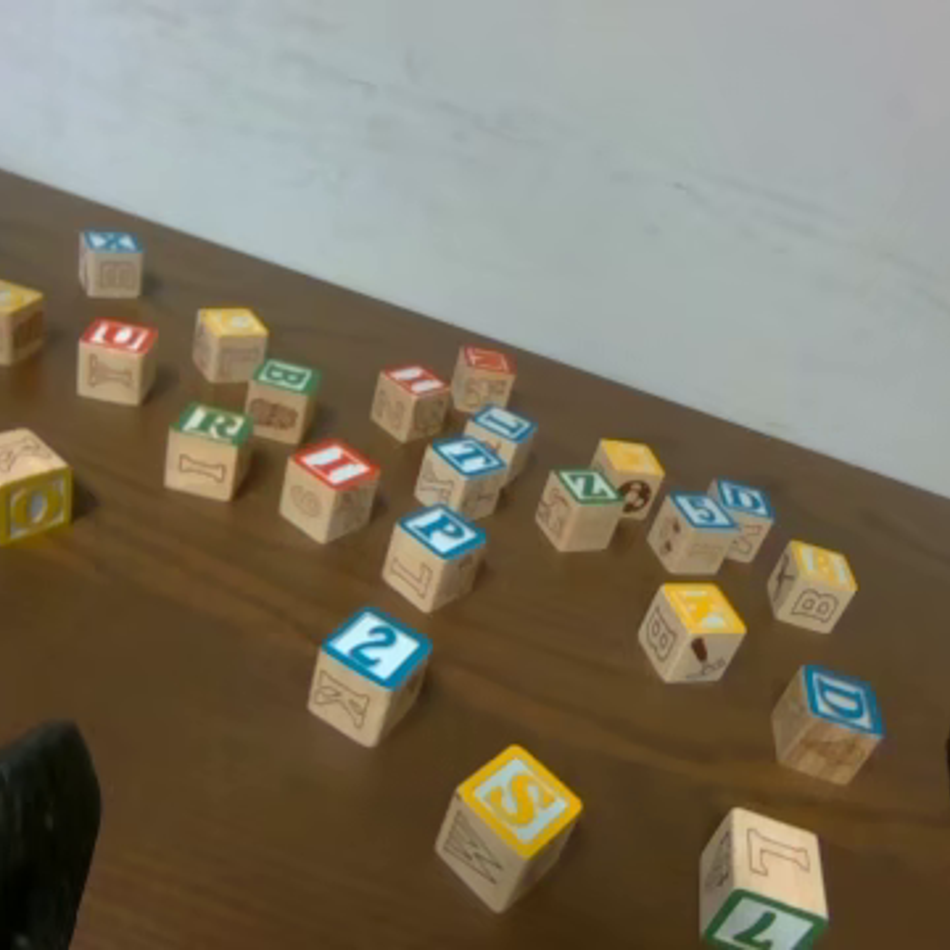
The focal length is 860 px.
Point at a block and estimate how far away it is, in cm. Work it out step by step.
Position in the image: (513, 808)
Edge pixels: (456, 876), (555, 777)
Size in the image = √((555 − 456)² + (876 − 777)²) = 140 px
True size ≈ 4.2 cm
Depth = focal length × true size / size in the image = 860 × 4.2 / 140 = 25.8 cm
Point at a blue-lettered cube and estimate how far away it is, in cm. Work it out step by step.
Position in the image: (824, 721)
Edge pixels: (811, 775), (844, 677)
Size in the image = √((844 − 811)² + (775 − 677)²) = 103 px
True size ≈ 4.1 cm
Depth = focal length × true size / size in the image = 860 × 4.1 / 103 = 34.2 cm
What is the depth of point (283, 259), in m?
0.626
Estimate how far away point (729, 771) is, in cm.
33.1
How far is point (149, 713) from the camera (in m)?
0.282
